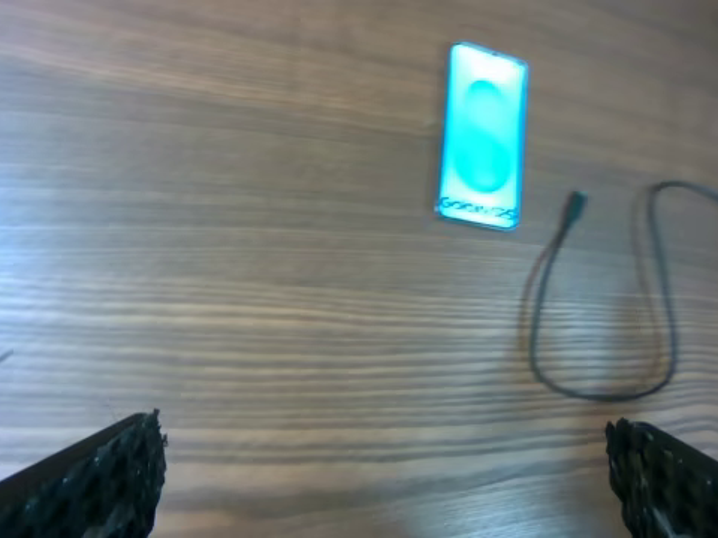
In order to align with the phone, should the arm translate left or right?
right
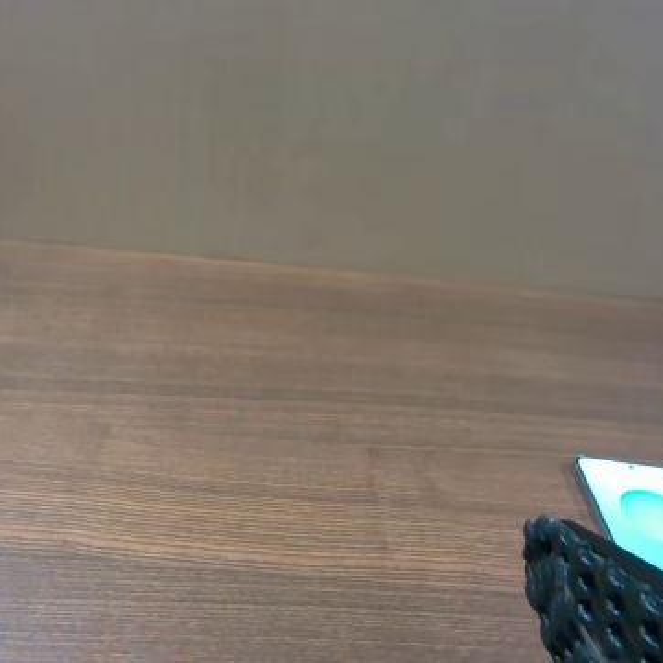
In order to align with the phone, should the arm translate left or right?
right
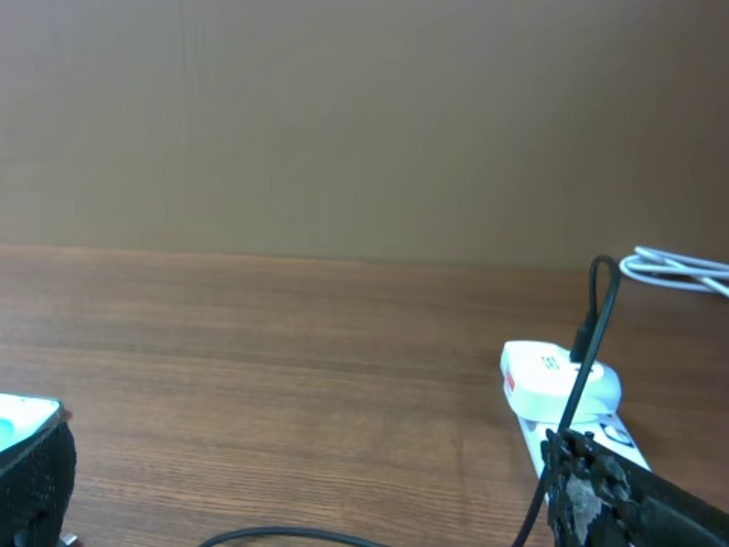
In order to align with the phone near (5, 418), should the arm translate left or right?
left
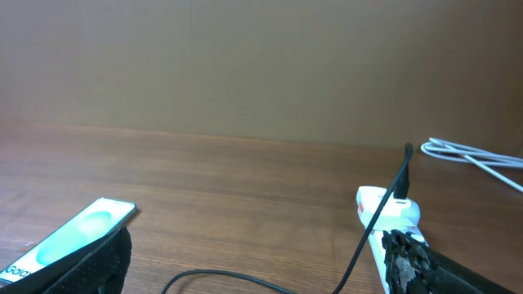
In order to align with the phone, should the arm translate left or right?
left
